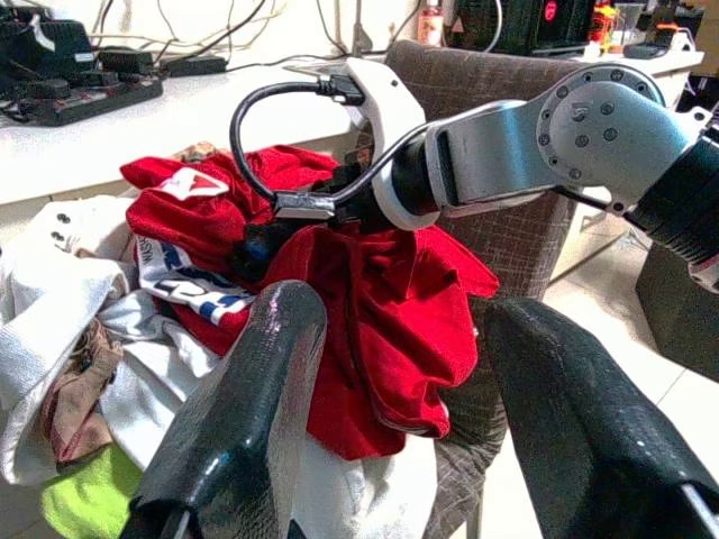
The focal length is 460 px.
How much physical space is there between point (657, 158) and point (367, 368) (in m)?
0.20

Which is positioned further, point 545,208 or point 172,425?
point 545,208

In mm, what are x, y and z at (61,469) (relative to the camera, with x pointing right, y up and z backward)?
(-174, -112, -261)

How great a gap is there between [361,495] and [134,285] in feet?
0.69

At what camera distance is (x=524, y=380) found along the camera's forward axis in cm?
8.2

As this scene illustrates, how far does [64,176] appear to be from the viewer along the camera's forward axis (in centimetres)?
49.2

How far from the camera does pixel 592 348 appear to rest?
0.07m

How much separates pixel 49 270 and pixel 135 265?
52 millimetres

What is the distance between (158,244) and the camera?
0.32 m

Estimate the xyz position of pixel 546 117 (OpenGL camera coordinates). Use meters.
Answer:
(0.090, 0.078, -0.223)

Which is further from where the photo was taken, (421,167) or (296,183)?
(296,183)

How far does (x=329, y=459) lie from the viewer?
10.97 inches

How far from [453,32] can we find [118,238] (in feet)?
3.80

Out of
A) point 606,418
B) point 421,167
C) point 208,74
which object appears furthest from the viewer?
point 208,74

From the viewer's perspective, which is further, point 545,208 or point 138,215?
point 545,208

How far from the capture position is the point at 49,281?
28.3 cm

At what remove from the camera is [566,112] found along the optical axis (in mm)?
214

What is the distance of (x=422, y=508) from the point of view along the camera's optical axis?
1.272ft

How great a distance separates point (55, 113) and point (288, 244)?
505 mm

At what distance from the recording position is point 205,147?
43.5cm

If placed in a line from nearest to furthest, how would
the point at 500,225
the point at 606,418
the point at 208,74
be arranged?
the point at 606,418
the point at 500,225
the point at 208,74

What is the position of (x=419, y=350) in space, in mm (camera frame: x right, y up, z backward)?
(40, -55, -325)

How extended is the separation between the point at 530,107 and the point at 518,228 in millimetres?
324
